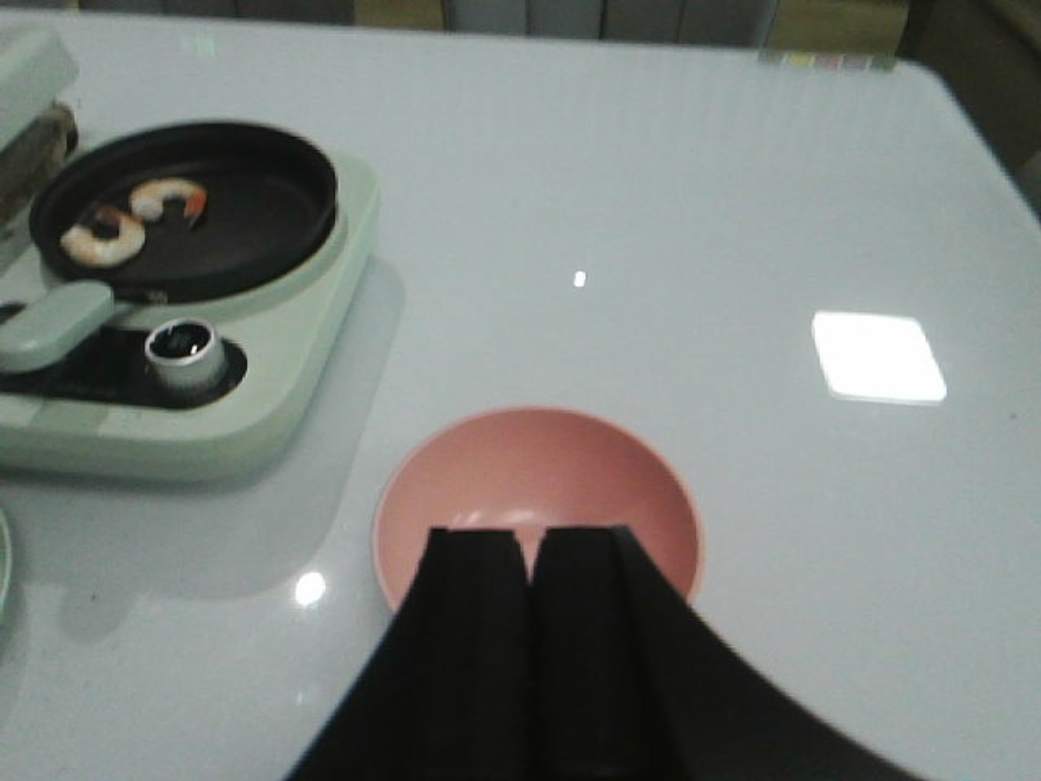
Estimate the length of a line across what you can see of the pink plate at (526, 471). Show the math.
True size ≈ 13.4 cm
Edge pixels: (378, 512), (690, 500)
Size in pixels = √((690 − 378)² + (512 − 500)²) = 312 px
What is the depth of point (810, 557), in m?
0.39
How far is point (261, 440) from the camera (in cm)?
37.6
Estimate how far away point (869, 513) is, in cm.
41.0
